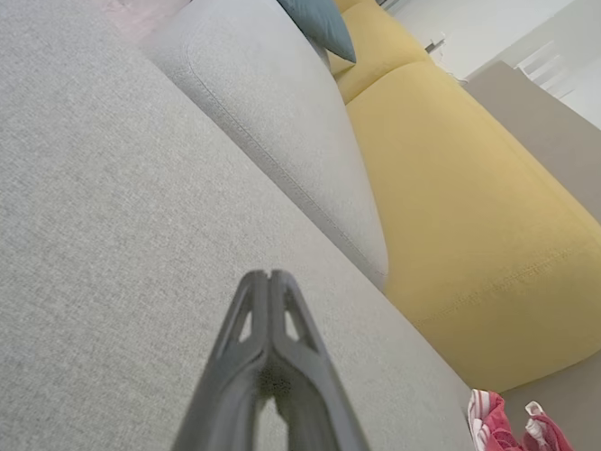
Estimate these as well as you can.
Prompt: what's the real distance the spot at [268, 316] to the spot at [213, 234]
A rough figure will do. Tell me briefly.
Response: I'd say 0.22 m.

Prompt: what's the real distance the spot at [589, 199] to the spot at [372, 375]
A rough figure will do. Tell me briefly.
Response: I'd say 1.01 m.

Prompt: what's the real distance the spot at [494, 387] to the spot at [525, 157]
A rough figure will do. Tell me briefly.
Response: I'd say 0.49 m.

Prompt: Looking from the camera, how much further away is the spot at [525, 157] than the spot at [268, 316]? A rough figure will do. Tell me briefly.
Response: The spot at [525, 157] is 0.90 m farther back.

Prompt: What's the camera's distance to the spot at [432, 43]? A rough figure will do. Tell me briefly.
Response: About 2.36 m from the camera.

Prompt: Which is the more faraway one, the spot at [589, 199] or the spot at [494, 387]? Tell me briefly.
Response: The spot at [589, 199] is more distant.

